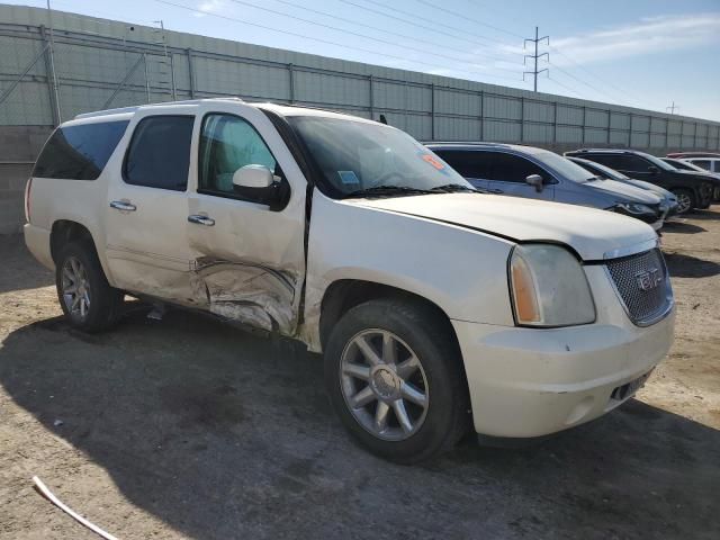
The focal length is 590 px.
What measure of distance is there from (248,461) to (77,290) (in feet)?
9.97

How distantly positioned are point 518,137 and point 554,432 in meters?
27.5

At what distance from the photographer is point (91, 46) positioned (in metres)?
13.0

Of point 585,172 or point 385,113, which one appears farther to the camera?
point 385,113

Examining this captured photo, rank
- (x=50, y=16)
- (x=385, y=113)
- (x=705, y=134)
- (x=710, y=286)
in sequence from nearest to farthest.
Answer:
(x=710, y=286)
(x=50, y=16)
(x=385, y=113)
(x=705, y=134)

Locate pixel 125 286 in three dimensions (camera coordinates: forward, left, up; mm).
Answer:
(4777, 1893, -132)

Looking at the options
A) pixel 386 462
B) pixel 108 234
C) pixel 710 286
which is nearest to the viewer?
pixel 386 462

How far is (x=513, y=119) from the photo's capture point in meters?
28.2

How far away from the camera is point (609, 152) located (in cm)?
1495

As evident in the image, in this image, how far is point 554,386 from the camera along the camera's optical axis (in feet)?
8.52

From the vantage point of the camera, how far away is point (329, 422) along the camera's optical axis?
3.63m

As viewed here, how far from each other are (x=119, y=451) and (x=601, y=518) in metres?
2.49

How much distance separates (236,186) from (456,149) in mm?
6805

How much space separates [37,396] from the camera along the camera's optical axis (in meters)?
4.00

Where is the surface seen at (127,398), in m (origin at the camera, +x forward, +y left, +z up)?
(3.95, 1.55, -0.86)

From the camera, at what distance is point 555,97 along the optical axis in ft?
108

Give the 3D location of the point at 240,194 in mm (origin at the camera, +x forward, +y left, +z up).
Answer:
(3736, 756, 479)

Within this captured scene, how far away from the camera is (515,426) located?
8.88 ft

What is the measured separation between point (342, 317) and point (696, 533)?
1.93 meters

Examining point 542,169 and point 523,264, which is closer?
point 523,264

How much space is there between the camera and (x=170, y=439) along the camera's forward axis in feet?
11.1

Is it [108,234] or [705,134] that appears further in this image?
[705,134]

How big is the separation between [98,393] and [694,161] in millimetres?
21842
